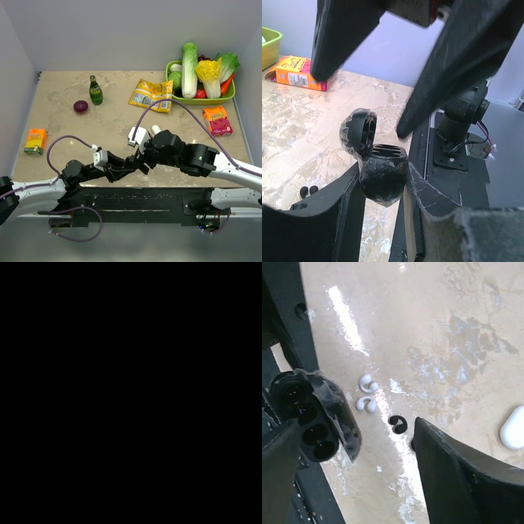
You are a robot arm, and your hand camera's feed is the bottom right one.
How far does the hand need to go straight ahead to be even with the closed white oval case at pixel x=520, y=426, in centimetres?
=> That'd be 11.4 cm.
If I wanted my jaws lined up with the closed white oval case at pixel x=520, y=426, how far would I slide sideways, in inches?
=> That's 8.9 in right.
